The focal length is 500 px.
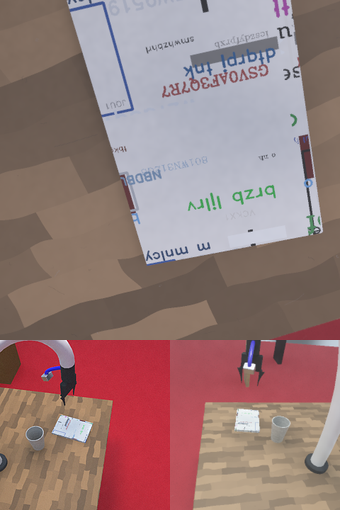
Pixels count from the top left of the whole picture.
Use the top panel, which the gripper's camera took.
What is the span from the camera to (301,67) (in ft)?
0.945

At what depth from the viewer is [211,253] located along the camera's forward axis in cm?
32.7

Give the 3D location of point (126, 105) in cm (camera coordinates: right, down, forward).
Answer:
(-2.5, -3.7, 29.2)

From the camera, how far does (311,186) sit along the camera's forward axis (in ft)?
1.002

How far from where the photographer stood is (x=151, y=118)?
29.4 centimetres

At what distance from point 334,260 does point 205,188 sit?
0.108 metres

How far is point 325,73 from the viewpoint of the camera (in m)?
0.288

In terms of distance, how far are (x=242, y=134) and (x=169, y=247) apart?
9.0 centimetres

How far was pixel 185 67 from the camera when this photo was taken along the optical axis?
0.924 feet

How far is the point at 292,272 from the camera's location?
34.2 centimetres

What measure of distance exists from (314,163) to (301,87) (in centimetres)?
5.4

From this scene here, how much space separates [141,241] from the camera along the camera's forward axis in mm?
326

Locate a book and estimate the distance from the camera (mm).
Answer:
[203,120], 293 mm

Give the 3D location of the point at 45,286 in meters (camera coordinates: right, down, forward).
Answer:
(-0.087, 0.082, 0.356)
